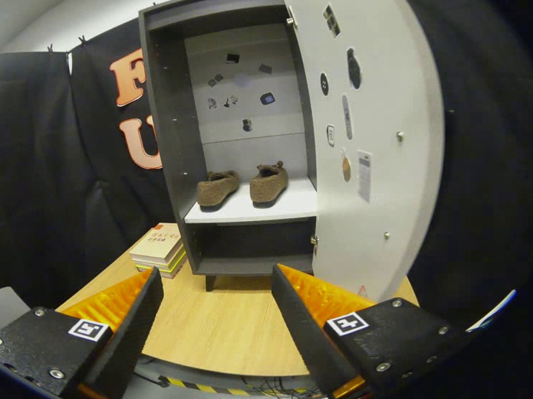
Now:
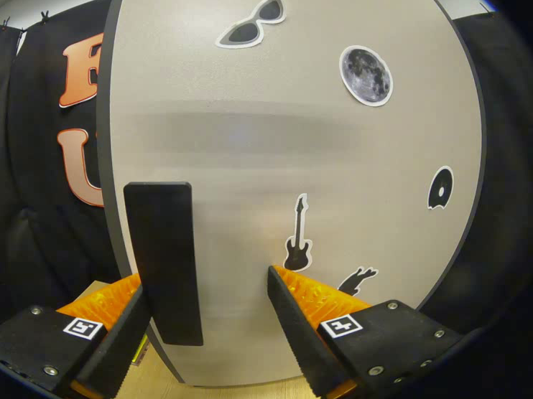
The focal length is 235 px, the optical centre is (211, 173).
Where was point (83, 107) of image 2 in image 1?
[134, 104]
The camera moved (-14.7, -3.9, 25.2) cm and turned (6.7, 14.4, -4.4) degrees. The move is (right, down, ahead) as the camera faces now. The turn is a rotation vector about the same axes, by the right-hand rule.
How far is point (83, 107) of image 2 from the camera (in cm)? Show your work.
Match in image 1: (134, 104)
Lens distortion: too large to triangulate
Depth ≈ 62.0 cm
